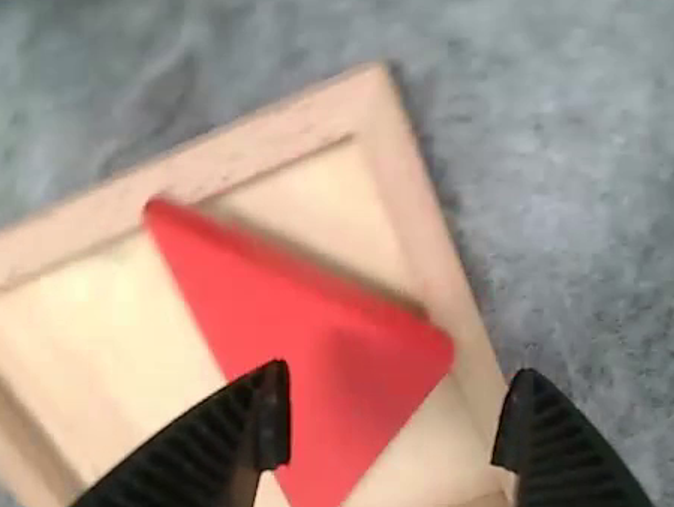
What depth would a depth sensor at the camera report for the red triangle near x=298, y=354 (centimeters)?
about 15.4 centimetres
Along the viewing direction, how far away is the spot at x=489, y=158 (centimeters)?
about 14.6 centimetres
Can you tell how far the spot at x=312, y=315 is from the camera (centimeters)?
about 14.9 centimetres
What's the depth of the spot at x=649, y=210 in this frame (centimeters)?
about 15.1 centimetres
